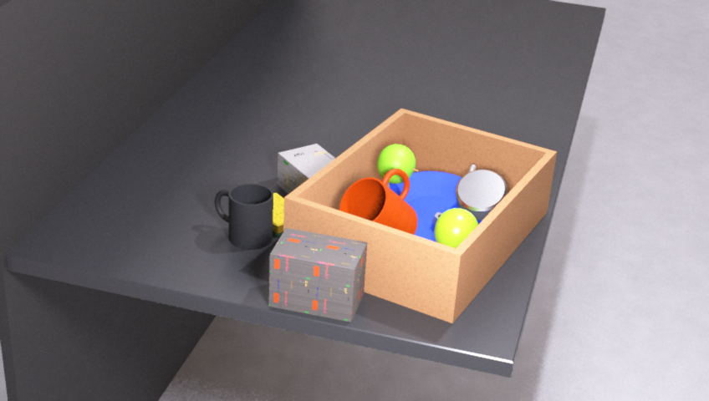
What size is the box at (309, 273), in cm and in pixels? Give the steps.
True size: about 14.5 cm
Endpoints: (269, 266), (364, 283)
Size in pixels = sqrt((364 - 269)^2 + (283 - 266)^2) = 97 px
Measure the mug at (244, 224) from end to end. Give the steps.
True size: about 10.7 cm
Endpoints: (244, 184), (244, 248)
Size in pixels = 248 - 184 = 64 px
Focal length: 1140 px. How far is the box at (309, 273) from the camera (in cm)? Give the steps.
Depth = focal length * true size / size in pixels = 1140 * 14.5 / 97 = 170.4 cm
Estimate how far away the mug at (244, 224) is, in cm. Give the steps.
Depth = focal length * true size / size in pixels = 1140 * 10.7 / 64 = 190.6 cm
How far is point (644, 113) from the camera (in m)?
4.12
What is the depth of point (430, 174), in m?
1.96
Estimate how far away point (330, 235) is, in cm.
174.7
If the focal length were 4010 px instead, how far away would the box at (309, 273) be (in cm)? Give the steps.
Depth = focal length * true size / size in pixels = 4010 * 14.5 / 97 = 599.4 cm
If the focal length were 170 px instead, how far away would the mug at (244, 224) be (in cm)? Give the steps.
Depth = focal length * true size / size in pixels = 170 * 10.7 / 64 = 28.4 cm
